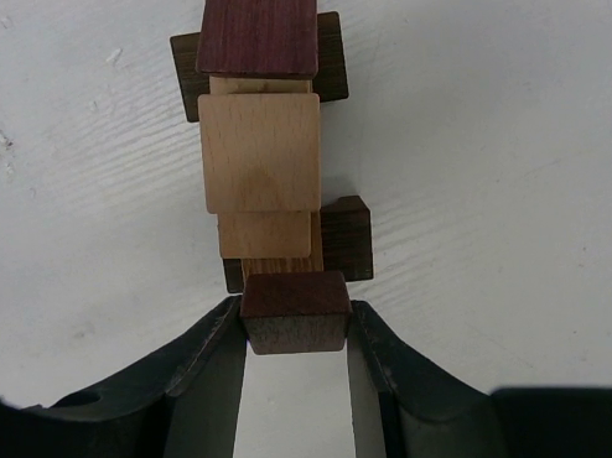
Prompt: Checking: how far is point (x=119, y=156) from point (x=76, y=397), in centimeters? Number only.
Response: 15.4

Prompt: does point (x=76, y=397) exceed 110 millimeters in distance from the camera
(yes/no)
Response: No

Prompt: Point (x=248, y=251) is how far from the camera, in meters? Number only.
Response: 0.160

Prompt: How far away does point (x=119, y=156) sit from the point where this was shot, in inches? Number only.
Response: 8.3

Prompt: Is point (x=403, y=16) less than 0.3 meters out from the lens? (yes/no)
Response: Yes

